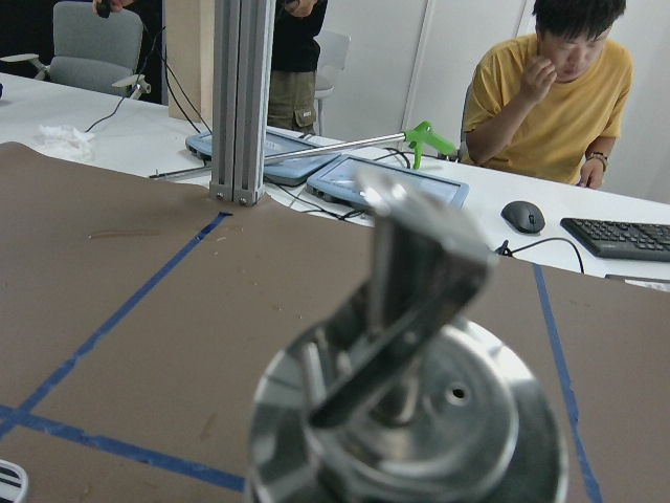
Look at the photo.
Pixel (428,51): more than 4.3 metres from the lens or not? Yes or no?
No.

